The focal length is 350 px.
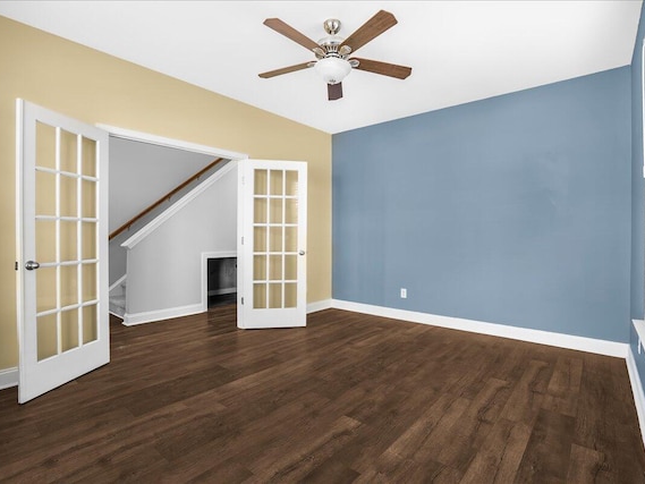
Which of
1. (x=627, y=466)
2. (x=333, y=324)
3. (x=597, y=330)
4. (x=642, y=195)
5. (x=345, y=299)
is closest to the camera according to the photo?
(x=627, y=466)

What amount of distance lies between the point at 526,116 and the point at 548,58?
2.24ft

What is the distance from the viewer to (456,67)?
3.17 meters

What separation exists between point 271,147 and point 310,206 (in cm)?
101

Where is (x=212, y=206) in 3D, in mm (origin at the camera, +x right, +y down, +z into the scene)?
(-1612, -513, 5015)

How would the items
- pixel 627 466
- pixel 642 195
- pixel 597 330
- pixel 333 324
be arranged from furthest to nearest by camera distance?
pixel 333 324, pixel 597 330, pixel 642 195, pixel 627 466

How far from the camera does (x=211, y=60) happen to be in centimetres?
305

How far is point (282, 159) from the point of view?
4535 millimetres

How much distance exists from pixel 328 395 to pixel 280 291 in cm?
205

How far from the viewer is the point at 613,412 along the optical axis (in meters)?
2.20

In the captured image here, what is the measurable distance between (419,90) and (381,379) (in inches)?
113

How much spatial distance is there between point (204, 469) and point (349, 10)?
2.83 metres

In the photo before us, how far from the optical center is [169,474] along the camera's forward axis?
156cm

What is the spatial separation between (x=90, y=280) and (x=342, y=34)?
2812 mm

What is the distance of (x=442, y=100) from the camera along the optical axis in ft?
12.8

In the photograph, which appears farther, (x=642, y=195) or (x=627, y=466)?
(x=642, y=195)

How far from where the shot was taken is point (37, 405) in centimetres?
219

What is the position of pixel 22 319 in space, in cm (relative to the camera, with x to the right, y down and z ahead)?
(-193, 50, 217)

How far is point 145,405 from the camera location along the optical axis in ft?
7.25

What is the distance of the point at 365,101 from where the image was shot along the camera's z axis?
393 centimetres

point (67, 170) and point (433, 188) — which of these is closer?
point (67, 170)

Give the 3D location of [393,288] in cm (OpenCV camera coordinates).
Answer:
(94, 61, 459)

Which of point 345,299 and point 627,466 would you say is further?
point 345,299
